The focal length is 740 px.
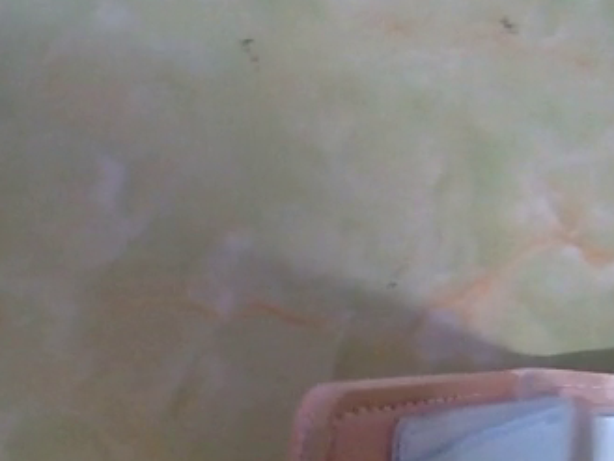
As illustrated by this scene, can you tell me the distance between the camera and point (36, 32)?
0.308ft

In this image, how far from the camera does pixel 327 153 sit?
4.50 inches

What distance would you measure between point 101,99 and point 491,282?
7.3 centimetres

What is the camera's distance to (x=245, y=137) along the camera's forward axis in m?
0.108

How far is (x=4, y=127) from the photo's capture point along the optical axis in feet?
0.301

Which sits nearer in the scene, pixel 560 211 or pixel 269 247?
pixel 269 247

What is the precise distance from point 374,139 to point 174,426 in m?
0.054

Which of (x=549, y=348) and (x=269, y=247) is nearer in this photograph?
(x=269, y=247)

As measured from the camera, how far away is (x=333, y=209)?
0.114 metres

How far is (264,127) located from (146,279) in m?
0.028

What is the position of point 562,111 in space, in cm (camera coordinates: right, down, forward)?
(5.0, -2.3, 14.1)

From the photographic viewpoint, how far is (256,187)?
0.355ft

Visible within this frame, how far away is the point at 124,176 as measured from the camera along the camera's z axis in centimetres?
9.9

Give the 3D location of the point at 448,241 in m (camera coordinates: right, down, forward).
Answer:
(0.025, 0.002, 0.126)

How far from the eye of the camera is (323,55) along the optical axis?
115mm

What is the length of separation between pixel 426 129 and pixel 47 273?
65 mm

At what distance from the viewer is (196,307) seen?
10.3 cm

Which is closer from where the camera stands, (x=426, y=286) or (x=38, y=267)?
(x=38, y=267)

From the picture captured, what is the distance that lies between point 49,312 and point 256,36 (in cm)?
4.9

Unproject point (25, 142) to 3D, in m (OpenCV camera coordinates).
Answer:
(-0.035, -0.011, 0.093)

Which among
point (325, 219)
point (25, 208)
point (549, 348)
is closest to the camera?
point (25, 208)

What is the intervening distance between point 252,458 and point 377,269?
0.115 feet

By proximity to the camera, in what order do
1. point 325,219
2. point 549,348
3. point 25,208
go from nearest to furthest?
point 25,208 → point 325,219 → point 549,348
